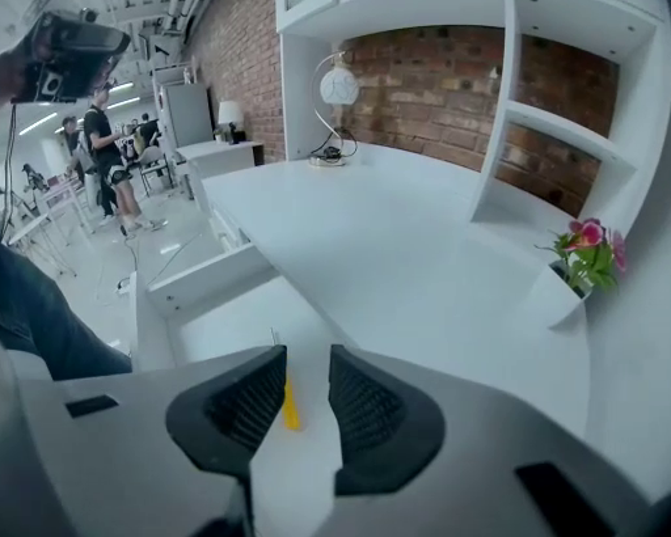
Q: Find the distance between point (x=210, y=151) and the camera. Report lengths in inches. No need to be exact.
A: It's roughly 48 in from the lens.
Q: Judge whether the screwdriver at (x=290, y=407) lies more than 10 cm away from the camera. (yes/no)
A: Yes.
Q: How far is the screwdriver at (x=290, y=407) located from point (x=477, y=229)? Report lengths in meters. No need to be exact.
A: That's roughly 0.48 m.
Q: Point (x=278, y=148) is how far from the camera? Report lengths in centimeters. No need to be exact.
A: I'd estimate 128 cm.
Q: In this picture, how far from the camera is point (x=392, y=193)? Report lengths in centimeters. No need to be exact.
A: 51 cm.
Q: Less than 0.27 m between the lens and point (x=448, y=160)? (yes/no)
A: No.
